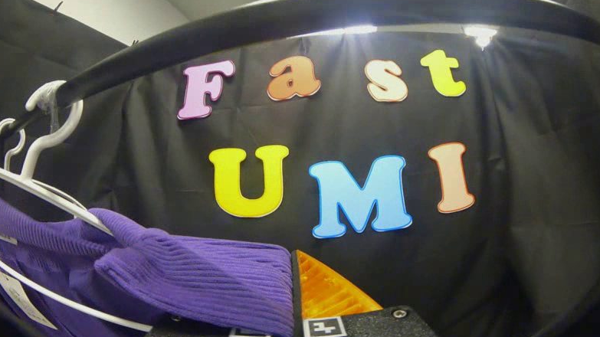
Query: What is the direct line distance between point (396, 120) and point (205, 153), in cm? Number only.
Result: 79
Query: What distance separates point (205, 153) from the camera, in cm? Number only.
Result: 97
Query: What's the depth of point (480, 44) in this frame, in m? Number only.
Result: 0.86
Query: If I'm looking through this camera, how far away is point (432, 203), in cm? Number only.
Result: 81
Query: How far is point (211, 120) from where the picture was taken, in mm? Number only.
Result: 1004
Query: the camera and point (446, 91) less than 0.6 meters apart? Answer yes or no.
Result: No.
